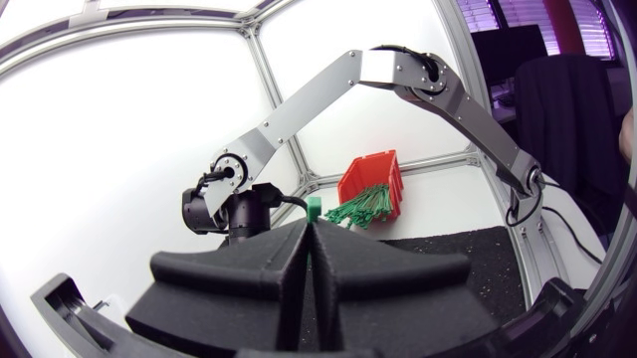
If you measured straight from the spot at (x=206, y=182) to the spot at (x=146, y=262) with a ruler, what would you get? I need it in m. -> 0.369
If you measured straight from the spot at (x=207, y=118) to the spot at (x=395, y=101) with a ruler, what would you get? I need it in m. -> 0.619
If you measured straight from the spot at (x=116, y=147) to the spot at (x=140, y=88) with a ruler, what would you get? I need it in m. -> 0.177
